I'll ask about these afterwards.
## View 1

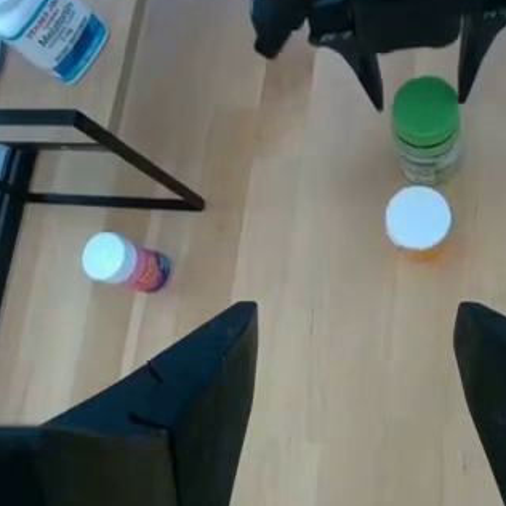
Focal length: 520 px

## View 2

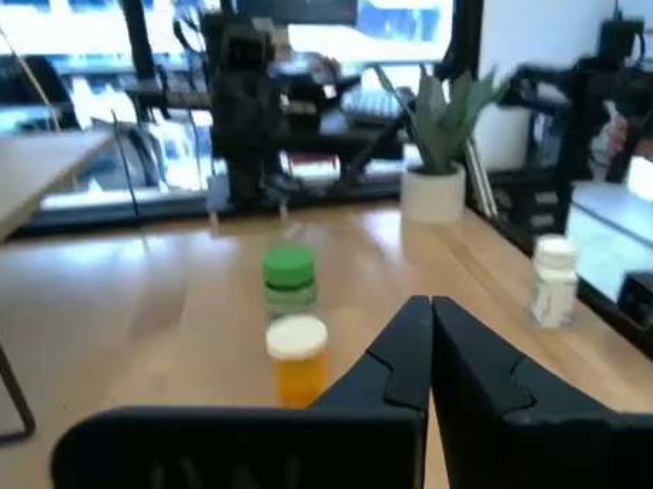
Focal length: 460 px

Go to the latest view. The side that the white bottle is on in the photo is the right.
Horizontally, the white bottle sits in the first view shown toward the left.
